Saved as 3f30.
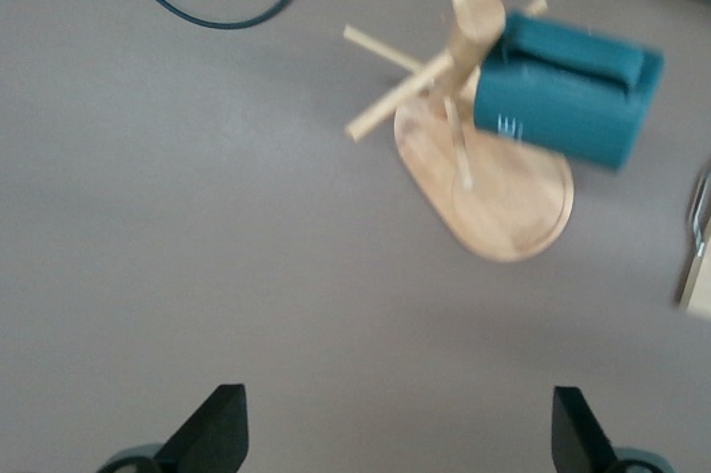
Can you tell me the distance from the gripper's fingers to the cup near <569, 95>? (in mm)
198
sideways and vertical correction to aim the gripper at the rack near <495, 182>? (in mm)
right: 75, up: 69
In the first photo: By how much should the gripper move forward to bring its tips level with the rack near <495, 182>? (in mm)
380
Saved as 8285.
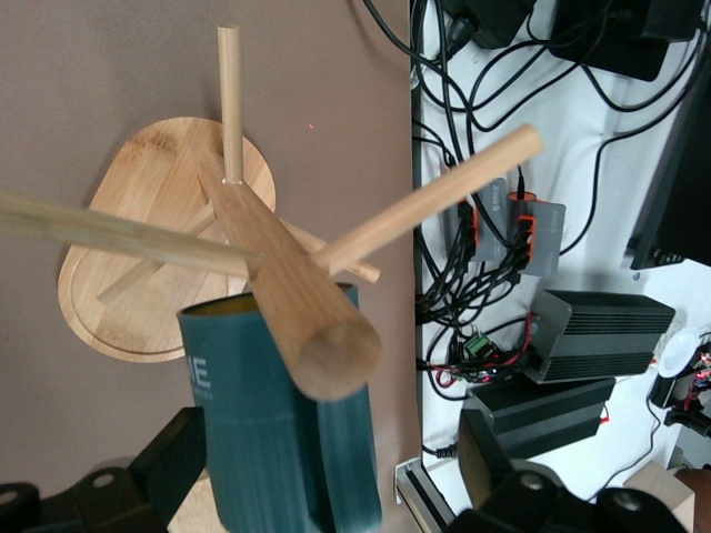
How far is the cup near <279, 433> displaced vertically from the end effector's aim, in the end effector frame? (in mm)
up: 7
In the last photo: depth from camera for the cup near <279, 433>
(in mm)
150
